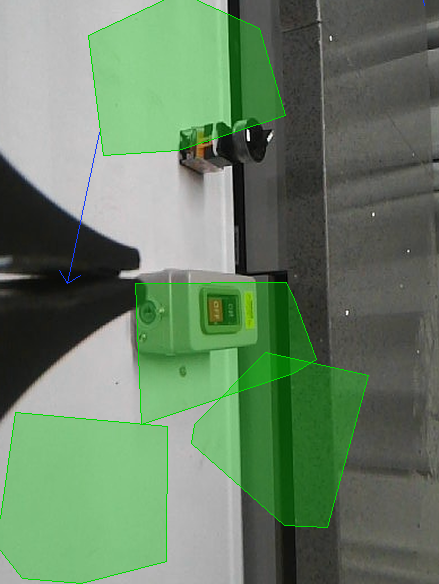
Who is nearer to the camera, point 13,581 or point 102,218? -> Point 13,581
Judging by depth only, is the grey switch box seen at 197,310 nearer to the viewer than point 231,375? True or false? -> True
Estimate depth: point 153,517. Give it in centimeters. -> About 41.1 centimetres
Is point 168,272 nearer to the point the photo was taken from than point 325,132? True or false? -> True
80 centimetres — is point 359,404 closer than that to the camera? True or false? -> True
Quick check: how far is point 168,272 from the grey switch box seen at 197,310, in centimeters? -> About 3.3 centimetres
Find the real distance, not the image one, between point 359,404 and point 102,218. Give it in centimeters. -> About 31.0 centimetres
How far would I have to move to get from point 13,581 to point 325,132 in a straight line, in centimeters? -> About 40.2 centimetres
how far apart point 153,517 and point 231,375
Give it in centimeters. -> About 14.8 centimetres
